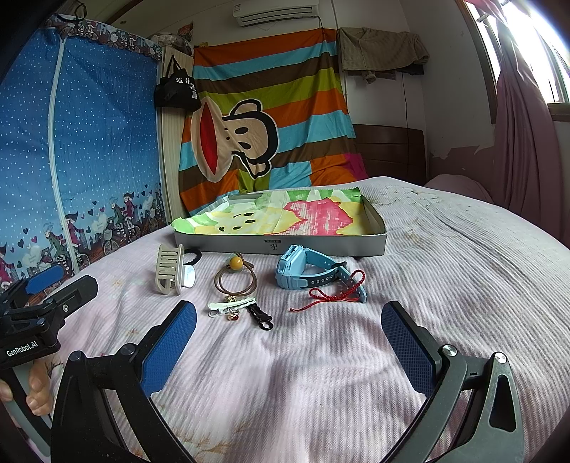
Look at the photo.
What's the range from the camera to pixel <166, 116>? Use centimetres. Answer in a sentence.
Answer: The estimated depth of pixel <166, 116> from the camera is 116.4 centimeters.
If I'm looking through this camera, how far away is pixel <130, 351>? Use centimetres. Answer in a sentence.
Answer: The camera sees pixel <130, 351> at a depth of 6.0 centimeters.
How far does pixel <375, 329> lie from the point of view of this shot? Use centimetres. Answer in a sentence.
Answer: Looking through the camera, pixel <375, 329> is about 17.3 centimeters away.
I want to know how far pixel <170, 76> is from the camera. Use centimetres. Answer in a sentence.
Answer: In camera coordinates, pixel <170, 76> has a depth of 97.1 centimeters.
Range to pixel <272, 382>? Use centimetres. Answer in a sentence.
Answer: The camera's distance to pixel <272, 382> comes out to 13.9 centimeters.
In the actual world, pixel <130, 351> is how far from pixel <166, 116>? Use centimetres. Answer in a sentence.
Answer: The Euclidean distance from pixel <130, 351> to pixel <166, 116> measures 161.0 centimeters.
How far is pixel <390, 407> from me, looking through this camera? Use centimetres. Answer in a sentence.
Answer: Looking through the camera, pixel <390, 407> is about 10.6 centimeters away.
